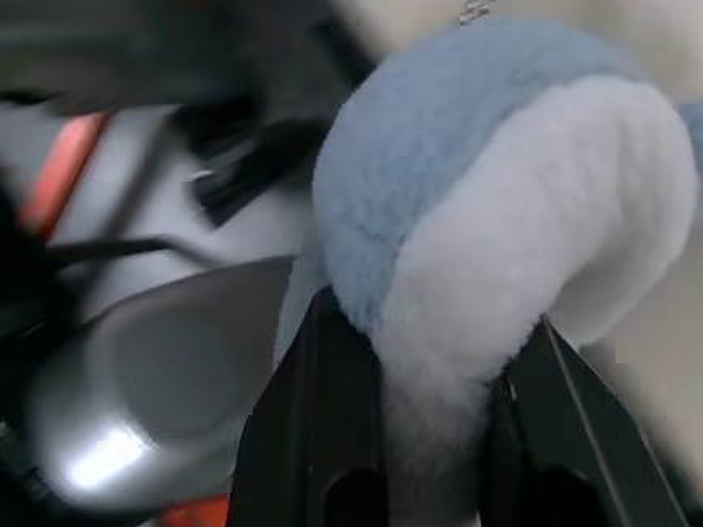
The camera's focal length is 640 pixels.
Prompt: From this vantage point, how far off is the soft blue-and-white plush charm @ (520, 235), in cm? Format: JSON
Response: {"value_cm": 6.4}

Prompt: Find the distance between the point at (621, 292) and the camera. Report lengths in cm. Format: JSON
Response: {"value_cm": 9.4}

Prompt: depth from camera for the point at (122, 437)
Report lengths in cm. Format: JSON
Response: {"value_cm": 26.4}

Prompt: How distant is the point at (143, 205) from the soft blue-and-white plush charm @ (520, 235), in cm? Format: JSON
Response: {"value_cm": 89.6}

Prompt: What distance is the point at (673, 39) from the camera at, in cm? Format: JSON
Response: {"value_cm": 15.4}

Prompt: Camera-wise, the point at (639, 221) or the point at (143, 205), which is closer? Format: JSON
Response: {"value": "point at (639, 221)"}

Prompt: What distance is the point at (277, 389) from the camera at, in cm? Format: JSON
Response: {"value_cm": 6.8}

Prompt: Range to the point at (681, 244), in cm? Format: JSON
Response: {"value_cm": 8.8}

